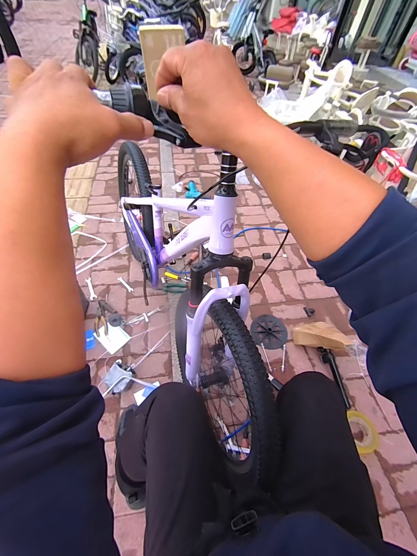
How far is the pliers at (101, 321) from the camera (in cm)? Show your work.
Edges: (100, 303), (99, 340)
True span across the view ~ 16.8 cm
Span in the image = sqrt((100 - 99)**2 + (340 - 303)**2) = 37 px
Focal length ~ 250 px
Distance from the camera = focal length * true span / span in the image = 250 * 16.8 / 37 = 113.5 cm
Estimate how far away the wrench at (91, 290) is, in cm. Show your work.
Edges: (88, 277), (94, 301)
True span across the view ~ 12.3 cm
Span in the image = sqrt((94 - 88)**2 + (301 - 277)**2) = 25 px
Distance from the camera = focal length * true span / span in the image = 250 * 12.3 / 25 = 123.0 cm
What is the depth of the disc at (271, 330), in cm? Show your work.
Edges: (250, 332), (287, 332)
True span across the view ~ 17.1 cm
Span in the image = 287 - 250 = 37 px
Distance from the camera = focal length * true span / span in the image = 250 * 17.1 / 37 = 115.5 cm
